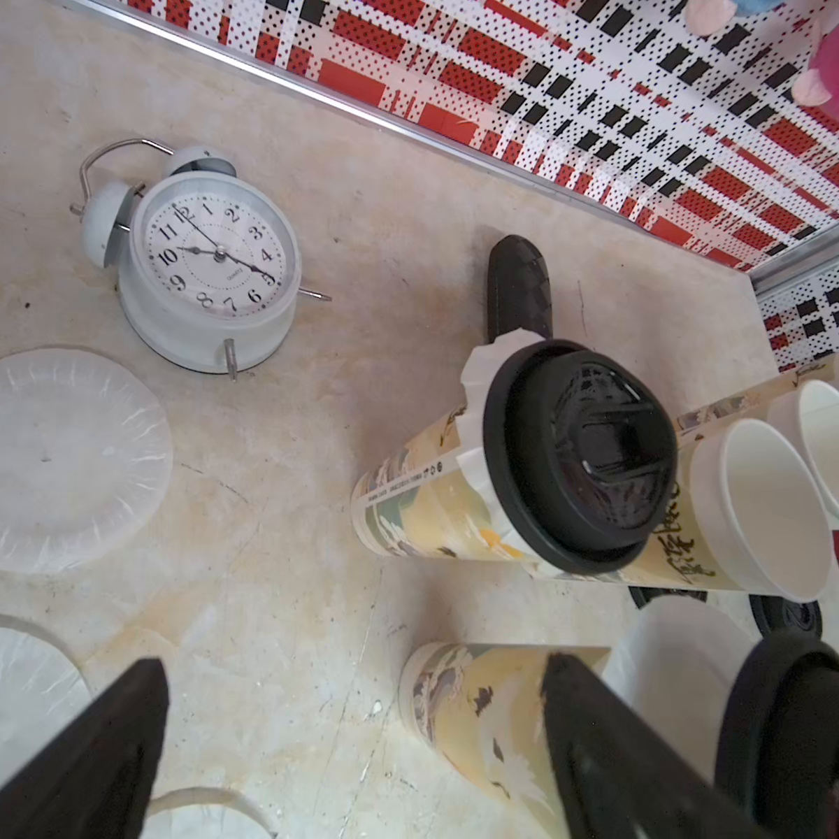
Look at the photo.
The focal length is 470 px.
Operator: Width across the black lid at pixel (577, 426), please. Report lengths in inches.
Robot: 3.1 inches.
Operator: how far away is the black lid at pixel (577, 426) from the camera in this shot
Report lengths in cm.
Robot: 17.7 centimetres.
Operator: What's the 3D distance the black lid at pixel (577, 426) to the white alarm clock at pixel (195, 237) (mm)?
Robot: 243 millimetres.
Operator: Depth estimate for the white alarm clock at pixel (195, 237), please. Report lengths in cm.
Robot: 29.5 centimetres.
